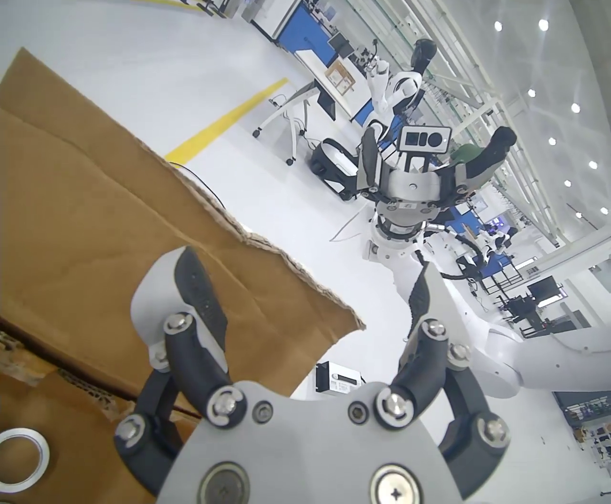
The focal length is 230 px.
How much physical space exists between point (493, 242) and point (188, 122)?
6564 mm

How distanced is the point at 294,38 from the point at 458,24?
4547mm

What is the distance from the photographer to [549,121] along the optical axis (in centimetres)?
509.2

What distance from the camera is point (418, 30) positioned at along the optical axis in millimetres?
5926

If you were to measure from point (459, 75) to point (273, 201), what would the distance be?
26.654ft

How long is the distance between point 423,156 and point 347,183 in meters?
2.27

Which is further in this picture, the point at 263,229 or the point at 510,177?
the point at 510,177

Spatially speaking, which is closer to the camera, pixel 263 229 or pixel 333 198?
pixel 263 229

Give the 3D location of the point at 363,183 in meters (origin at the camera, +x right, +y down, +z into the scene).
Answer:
(0.054, -0.071, 0.235)

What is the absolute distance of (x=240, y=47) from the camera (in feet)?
10.75

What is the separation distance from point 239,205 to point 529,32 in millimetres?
8151

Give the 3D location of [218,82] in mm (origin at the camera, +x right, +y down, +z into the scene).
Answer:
(-960, -1757, 2280)

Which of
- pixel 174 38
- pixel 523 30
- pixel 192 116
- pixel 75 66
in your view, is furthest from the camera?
pixel 523 30

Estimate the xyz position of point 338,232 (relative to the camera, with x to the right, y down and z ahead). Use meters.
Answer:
(0.278, -0.202, 2.290)

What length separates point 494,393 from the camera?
37.1cm

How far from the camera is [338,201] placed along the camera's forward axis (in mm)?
2642

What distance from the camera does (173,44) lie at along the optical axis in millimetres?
2072

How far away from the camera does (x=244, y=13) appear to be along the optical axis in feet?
13.89

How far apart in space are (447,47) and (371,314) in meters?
8.21

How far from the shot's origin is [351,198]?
2.90 metres

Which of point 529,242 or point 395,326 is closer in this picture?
point 395,326

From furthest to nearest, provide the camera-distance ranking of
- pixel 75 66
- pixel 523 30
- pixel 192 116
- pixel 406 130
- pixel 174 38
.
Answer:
1. pixel 523 30
2. pixel 174 38
3. pixel 192 116
4. pixel 75 66
5. pixel 406 130

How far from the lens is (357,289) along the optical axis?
2.03 meters
